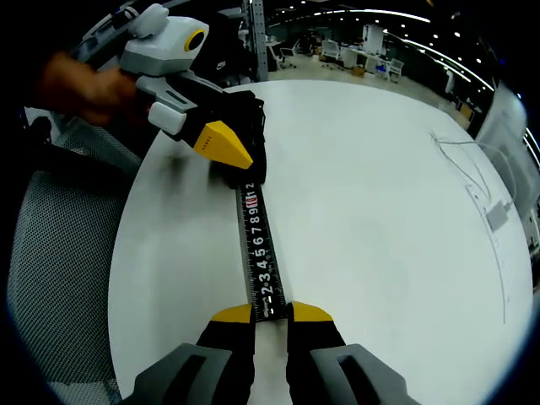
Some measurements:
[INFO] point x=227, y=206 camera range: 17.2 centimeters
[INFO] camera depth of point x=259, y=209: 15.3 centimeters
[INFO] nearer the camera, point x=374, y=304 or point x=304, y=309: point x=304, y=309
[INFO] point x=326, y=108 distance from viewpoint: 26.1 centimeters
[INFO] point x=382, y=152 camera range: 20.1 centimeters
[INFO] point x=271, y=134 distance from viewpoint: 22.4 centimeters
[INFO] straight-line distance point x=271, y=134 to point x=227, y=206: 12.1 centimeters
